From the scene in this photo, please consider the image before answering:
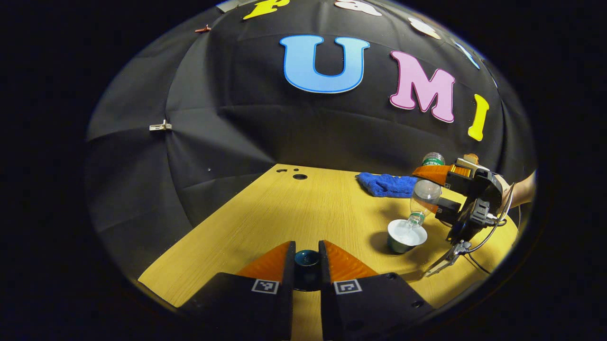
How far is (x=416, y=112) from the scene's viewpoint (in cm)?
42.6

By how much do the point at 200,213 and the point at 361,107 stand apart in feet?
2.764

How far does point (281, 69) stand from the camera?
43.1cm

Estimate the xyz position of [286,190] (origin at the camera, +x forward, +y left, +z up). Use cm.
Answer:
(46.0, 5.4, -6.3)

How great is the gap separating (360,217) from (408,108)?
0.493 meters

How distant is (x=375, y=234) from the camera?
25.9 cm

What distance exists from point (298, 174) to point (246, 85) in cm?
47.5

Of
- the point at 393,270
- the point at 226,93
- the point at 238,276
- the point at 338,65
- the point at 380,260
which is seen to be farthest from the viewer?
the point at 226,93

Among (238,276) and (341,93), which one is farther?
(341,93)

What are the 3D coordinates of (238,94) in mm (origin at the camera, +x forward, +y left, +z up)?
(503, 271, 365)

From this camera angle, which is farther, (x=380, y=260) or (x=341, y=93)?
(x=341, y=93)

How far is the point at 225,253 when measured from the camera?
18.4 cm

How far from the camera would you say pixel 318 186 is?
504mm

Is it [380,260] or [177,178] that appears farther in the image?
[177,178]

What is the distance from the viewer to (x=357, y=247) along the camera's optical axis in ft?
0.735

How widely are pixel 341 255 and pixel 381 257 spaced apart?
0.537ft

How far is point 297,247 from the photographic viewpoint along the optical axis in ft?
0.736

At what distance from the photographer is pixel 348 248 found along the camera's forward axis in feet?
0.739

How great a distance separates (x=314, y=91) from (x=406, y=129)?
1.297 feet

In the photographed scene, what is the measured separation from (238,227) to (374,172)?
581mm

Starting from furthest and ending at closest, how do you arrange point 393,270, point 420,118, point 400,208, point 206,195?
point 206,195, point 420,118, point 400,208, point 393,270

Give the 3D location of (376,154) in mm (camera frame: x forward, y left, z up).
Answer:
(564, -299, 85)

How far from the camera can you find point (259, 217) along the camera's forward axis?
30.2cm
